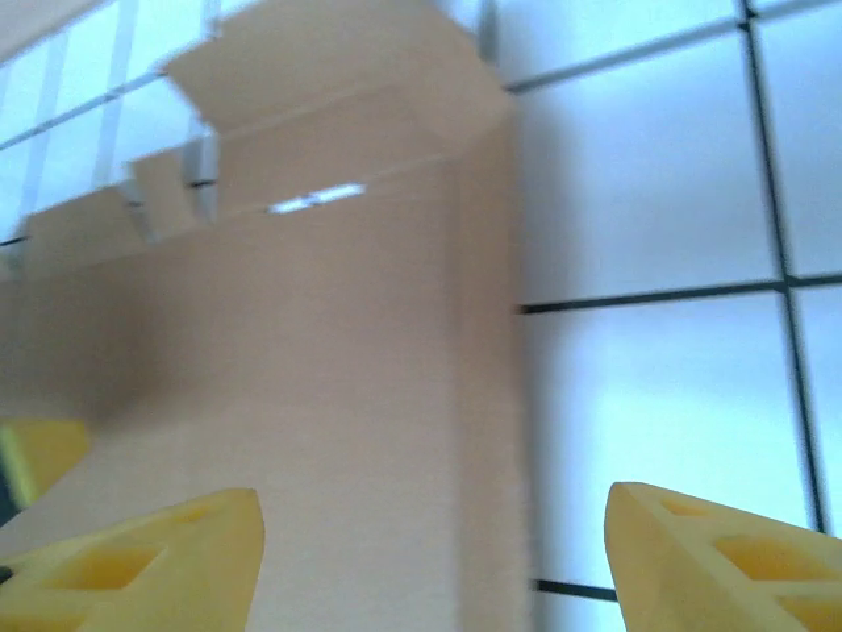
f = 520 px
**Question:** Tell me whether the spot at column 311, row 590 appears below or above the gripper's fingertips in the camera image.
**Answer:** below

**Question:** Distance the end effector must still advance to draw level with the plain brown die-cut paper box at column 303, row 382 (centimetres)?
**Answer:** 14.2cm

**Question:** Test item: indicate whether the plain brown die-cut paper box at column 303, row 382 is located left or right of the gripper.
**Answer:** left

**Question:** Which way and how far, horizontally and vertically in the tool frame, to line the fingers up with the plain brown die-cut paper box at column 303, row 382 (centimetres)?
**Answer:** left 5.9cm / down 6.5cm

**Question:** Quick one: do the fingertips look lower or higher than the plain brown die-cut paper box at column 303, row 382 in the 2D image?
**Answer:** lower

